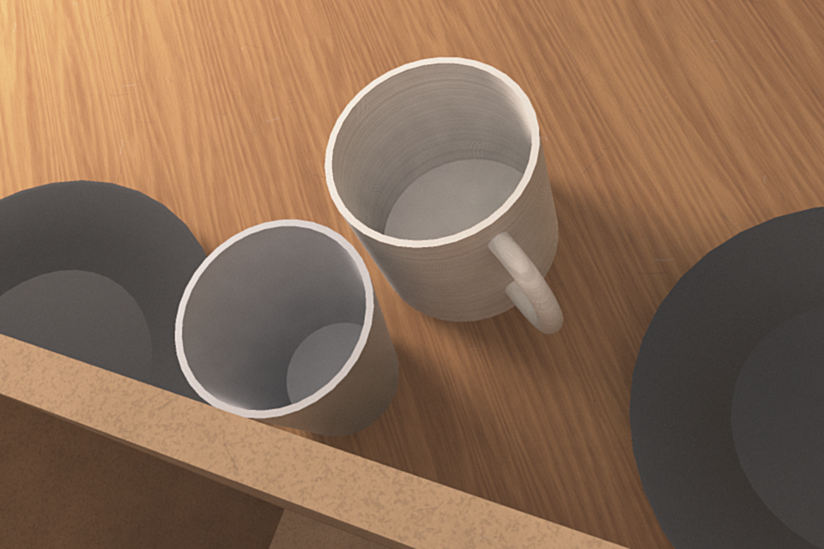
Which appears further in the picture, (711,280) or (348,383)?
(711,280)

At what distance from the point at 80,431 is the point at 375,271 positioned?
20.6 centimetres

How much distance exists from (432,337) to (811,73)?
22.7 centimetres

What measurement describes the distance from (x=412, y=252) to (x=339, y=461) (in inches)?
7.09

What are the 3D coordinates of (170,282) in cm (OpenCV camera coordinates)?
(-12.7, 0.4, 45.0)

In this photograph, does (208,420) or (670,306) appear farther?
(670,306)

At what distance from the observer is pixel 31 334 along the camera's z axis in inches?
18.45

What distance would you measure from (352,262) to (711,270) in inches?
6.30

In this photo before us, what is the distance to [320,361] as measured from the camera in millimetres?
420

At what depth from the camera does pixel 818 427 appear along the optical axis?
0.353 m

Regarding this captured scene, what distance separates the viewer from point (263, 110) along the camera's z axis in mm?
497

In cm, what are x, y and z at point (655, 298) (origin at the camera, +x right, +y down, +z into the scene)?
(11.2, 1.1, 39.6)

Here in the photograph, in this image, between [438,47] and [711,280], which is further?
[438,47]

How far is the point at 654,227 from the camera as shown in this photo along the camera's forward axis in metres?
0.410

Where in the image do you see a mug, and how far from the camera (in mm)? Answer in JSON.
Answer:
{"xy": [445, 182], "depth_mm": 443}

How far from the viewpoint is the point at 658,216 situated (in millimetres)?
411

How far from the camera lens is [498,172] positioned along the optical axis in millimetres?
438

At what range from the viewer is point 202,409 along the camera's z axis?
183mm
